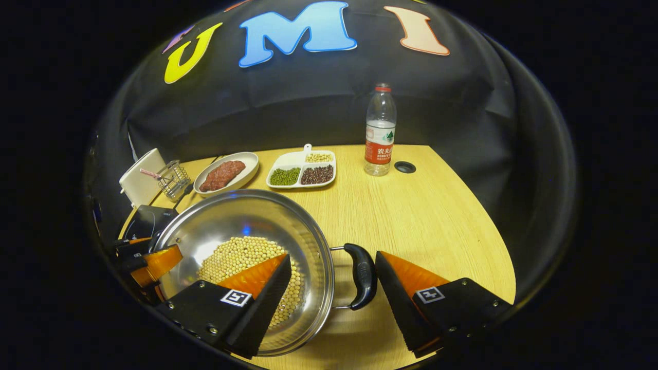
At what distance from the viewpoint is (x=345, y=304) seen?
0.155 metres

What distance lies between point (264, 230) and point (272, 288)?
15.1cm

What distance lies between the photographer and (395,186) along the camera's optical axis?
326 mm

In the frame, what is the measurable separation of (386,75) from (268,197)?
1.458 ft

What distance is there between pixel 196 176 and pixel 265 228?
0.416 metres

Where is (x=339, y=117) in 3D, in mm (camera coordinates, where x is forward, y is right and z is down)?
(429, 26, -228)

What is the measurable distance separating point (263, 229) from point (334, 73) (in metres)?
0.444

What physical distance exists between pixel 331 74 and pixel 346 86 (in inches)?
2.21

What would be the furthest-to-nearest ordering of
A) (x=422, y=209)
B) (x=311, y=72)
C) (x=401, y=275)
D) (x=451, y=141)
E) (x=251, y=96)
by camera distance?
(x=451, y=141) > (x=251, y=96) > (x=311, y=72) > (x=422, y=209) > (x=401, y=275)

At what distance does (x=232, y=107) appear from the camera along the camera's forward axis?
39.1 cm

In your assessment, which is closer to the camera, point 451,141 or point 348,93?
point 348,93

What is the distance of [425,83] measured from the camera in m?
0.318

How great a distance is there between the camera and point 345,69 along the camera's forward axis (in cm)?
32.5

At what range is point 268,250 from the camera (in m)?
0.213

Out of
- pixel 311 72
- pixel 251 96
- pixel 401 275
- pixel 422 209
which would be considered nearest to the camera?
pixel 401 275

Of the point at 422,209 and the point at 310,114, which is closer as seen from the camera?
the point at 422,209

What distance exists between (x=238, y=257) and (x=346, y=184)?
260 mm

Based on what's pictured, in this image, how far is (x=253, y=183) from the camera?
1.224ft

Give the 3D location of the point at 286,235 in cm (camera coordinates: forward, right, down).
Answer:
(21.4, -6.0, 7.3)

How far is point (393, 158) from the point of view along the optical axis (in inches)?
16.39

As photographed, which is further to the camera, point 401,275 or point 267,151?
point 267,151

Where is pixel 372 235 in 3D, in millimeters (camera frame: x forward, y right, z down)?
(240, 66, 81)

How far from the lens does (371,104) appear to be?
0.899 feet
